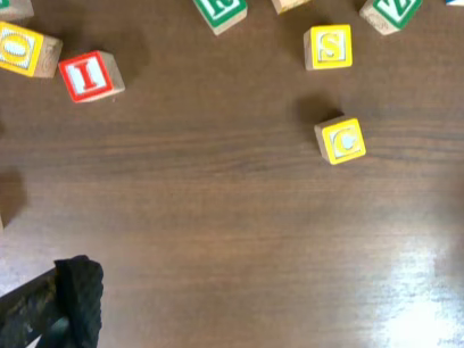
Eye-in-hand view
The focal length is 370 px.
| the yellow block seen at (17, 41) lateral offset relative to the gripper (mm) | left by 182 |
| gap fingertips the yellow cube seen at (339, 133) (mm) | 201 |
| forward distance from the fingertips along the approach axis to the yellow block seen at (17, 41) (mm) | 186 |
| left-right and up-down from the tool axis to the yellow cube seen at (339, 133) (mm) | right by 44; down by 47 |
